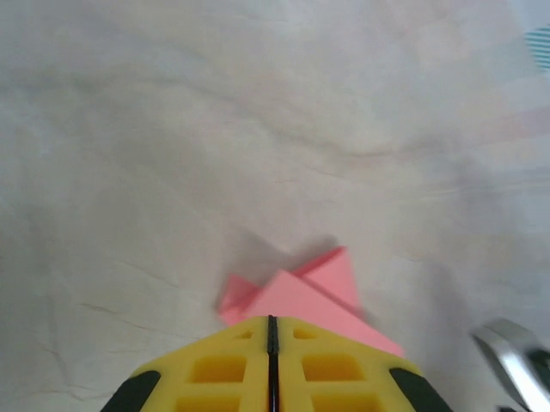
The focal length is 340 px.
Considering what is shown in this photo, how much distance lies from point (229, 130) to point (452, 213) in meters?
0.211

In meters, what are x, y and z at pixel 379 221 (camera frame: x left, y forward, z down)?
(-0.068, 0.211, 0.009)

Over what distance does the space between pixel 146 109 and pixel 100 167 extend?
0.028m

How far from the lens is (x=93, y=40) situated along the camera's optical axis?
0.383 ft

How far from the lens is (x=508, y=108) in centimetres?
37.7

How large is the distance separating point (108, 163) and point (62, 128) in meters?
0.018

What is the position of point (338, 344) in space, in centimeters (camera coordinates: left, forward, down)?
(-1.5, 7.2, 3.0)

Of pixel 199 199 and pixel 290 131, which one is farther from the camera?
pixel 290 131

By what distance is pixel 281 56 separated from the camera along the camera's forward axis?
6.73 inches

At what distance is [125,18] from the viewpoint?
124mm

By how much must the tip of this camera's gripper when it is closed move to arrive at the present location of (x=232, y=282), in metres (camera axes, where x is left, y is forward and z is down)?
(0.017, 0.050, -0.003)

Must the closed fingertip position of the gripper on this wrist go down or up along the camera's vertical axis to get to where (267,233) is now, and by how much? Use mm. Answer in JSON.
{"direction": "up", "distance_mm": 23}

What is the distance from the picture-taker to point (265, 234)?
0.511 feet

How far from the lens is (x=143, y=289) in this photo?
120 mm

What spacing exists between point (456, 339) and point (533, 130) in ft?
1.077

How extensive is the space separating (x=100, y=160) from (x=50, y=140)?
0.62 inches

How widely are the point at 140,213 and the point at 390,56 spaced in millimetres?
204

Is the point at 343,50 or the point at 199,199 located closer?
the point at 199,199

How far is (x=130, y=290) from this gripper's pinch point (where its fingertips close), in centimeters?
5.6

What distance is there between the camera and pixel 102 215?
0.114 m

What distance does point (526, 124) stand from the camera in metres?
0.414

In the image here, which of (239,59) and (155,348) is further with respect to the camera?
(239,59)

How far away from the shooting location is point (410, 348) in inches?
8.67

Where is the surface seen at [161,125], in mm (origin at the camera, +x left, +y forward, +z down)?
(42, 129, -31)

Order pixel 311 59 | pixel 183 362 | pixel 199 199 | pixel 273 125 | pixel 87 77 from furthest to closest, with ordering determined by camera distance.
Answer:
pixel 311 59, pixel 273 125, pixel 199 199, pixel 87 77, pixel 183 362

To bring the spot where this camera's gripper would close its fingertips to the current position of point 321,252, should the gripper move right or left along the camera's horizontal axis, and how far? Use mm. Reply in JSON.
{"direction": "right", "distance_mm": 26}

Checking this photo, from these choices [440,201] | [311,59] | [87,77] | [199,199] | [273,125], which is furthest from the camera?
[440,201]
